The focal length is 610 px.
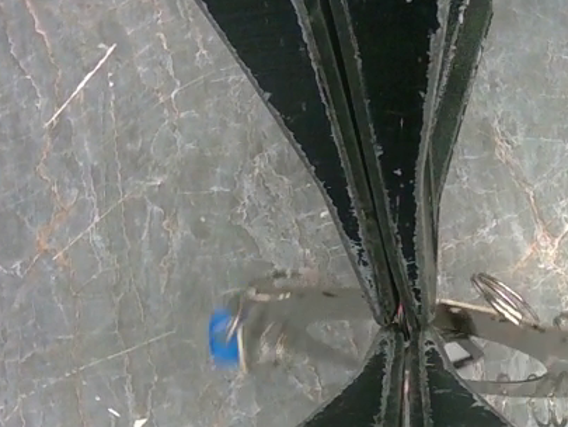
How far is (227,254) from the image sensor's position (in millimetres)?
369

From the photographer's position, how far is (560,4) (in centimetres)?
34.4

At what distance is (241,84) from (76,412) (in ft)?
0.710

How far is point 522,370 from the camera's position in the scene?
0.973 feet

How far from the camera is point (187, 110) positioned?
404mm

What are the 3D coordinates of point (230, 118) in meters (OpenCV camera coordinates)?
(-0.030, -0.057, 0.393)

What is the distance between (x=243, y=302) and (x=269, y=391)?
53 millimetres

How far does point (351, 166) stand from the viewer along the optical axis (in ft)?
0.352

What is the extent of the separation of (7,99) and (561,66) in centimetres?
35.5

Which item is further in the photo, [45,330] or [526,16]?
[45,330]

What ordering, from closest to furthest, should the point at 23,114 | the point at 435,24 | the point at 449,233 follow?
the point at 435,24
the point at 449,233
the point at 23,114

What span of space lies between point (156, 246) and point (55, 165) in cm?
9.1

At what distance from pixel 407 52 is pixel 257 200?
11.18 inches

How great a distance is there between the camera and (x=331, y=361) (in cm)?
33.2

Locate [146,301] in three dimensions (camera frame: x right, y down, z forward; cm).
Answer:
(-7.8, 5.2, 37.8)

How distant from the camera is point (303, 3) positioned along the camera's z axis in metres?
0.091

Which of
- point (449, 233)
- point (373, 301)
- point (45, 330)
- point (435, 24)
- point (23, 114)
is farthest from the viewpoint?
point (23, 114)

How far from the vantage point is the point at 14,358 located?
15.56 inches

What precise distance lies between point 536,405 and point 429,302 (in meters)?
0.208

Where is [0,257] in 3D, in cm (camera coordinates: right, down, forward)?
(-17.1, 2.9, 41.7)

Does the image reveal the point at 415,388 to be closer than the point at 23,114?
Yes

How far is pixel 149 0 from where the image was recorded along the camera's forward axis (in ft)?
1.428

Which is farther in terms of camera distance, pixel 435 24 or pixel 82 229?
pixel 82 229
